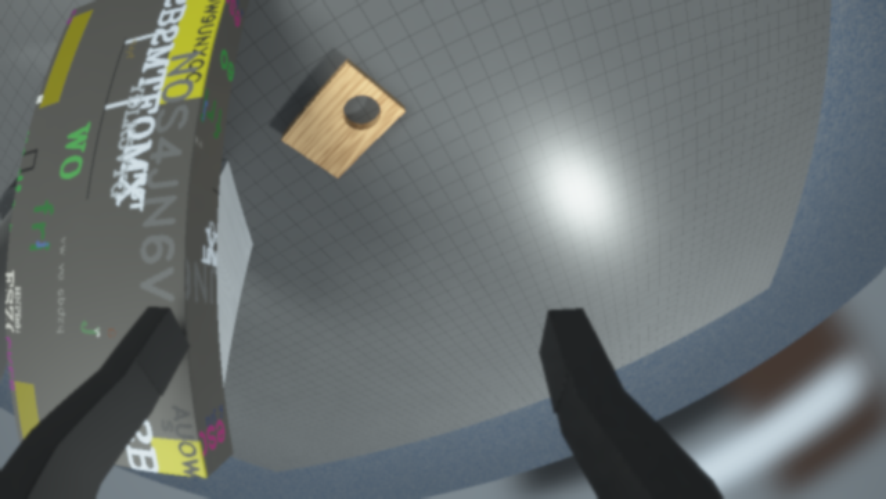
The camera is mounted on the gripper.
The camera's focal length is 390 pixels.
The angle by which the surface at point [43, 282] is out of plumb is 36°.
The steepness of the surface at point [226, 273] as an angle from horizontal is 90°.
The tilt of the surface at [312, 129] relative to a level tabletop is 0°.
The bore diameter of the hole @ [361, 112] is 22 mm.
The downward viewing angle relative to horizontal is 45°.
